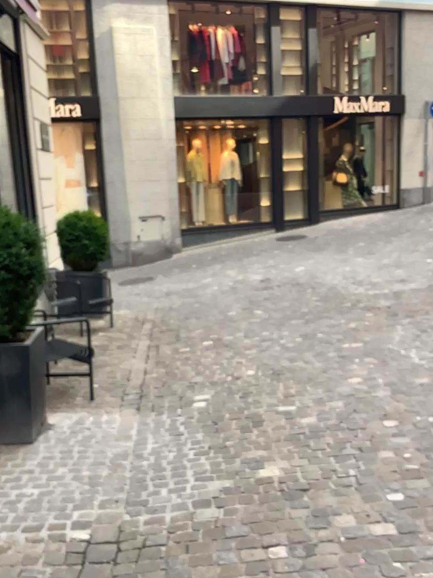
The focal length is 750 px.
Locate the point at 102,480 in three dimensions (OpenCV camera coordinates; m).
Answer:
(-0.58, 0.97, 3.73)

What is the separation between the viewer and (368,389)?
15.9 feet

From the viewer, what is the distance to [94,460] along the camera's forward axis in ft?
13.3

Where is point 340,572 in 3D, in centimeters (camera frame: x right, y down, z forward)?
(44, 100, 262)

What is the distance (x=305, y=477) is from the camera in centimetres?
353

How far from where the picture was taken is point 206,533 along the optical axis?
3.03 m

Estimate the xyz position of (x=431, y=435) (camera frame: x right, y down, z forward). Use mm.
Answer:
(1128, 767, 3915)

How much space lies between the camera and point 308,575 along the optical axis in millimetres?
2613

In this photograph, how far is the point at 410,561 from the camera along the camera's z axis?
8.68 feet

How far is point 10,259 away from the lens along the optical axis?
14.2 feet

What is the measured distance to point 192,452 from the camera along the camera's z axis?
4047 millimetres

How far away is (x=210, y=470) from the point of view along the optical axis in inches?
148
